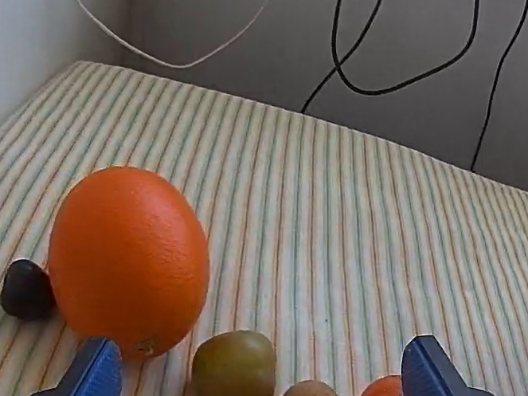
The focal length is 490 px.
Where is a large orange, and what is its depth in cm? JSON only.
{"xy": [127, 266], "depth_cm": 16.3}
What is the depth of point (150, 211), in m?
0.173
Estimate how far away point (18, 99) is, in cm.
28.6
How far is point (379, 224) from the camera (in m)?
0.288
